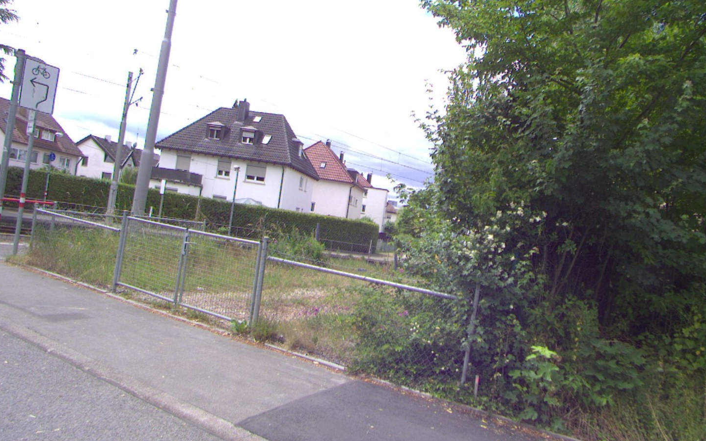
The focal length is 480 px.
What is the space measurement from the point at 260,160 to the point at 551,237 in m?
37.4

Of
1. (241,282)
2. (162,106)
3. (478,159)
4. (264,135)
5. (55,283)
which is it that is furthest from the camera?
(264,135)

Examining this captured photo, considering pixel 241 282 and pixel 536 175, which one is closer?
pixel 536 175

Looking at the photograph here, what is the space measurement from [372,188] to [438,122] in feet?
235

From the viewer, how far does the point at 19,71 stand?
6403 millimetres

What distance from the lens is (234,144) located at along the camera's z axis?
42410mm

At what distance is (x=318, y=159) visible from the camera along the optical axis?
57290mm

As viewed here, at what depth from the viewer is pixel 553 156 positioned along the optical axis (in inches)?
166

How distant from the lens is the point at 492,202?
4.57 metres

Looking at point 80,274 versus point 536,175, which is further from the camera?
point 80,274

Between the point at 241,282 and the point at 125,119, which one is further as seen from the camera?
the point at 125,119

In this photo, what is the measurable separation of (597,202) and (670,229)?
114cm

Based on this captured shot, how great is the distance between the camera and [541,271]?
4.57 meters

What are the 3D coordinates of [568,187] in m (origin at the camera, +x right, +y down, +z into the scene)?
(1.98, -0.29, 4.38)

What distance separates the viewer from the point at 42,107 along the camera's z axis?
21.9ft

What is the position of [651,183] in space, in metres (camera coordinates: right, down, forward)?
(2.78, -0.33, 4.39)

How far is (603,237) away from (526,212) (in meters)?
1.09

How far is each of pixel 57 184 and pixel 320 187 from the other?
32915 millimetres

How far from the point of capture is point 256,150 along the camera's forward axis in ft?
137

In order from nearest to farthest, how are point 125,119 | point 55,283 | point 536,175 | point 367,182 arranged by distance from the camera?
point 536,175 → point 55,283 → point 125,119 → point 367,182

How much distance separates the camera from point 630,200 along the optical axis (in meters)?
4.22

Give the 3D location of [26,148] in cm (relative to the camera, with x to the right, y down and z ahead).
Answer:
(-3480, -737, 5350)

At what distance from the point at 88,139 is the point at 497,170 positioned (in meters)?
77.1
